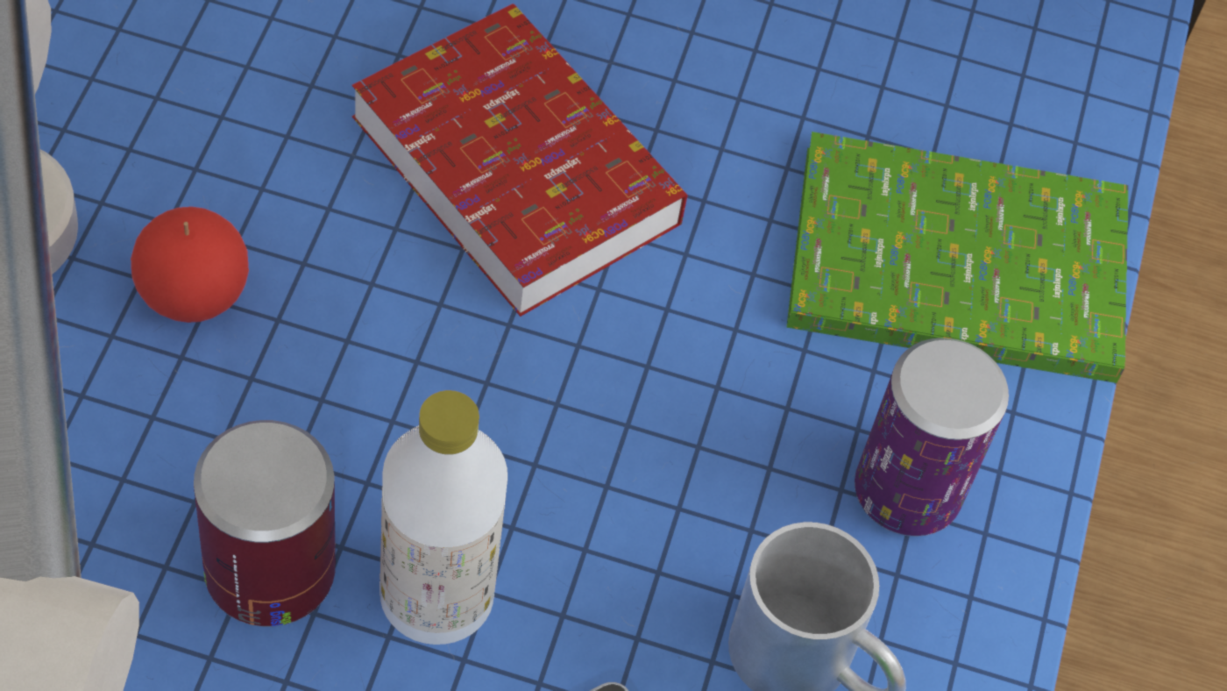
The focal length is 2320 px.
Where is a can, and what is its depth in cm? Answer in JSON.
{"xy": [266, 522], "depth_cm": 121.5}
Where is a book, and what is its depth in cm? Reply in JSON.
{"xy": [961, 256], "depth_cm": 146.6}
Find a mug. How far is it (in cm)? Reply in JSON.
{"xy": [813, 600], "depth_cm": 134.0}
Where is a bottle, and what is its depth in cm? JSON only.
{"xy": [442, 523], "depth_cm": 119.1}
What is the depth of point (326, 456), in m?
1.243
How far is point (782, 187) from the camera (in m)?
1.505
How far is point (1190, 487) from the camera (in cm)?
217.8
